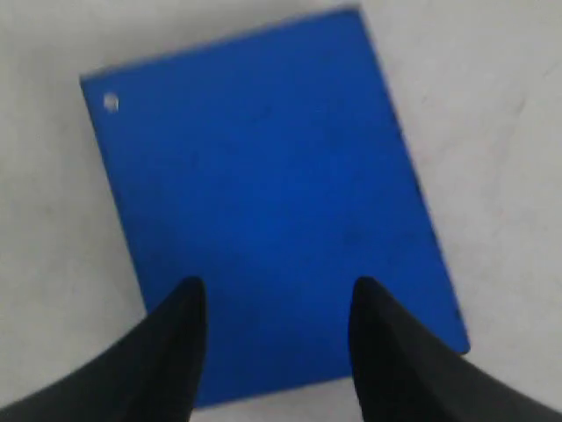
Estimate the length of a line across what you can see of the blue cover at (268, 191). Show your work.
Actual span: about 16.4 cm
Endpoints: (225, 41), (323, 380)
Span in pixels = sqrt((323 - 225)^2 + (380 - 41)^2) = 353 px
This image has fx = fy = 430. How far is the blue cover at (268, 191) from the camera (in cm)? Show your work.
Depth = focal length * actual span / span in pixels = 430 * 16.4 / 353 = 20.0 cm
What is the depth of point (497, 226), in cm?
21.6
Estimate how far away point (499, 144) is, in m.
0.216
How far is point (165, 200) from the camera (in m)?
0.206
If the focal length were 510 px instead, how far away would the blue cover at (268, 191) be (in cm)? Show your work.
Depth = focal length * actual span / span in pixels = 510 * 16.4 / 353 = 23.7 cm
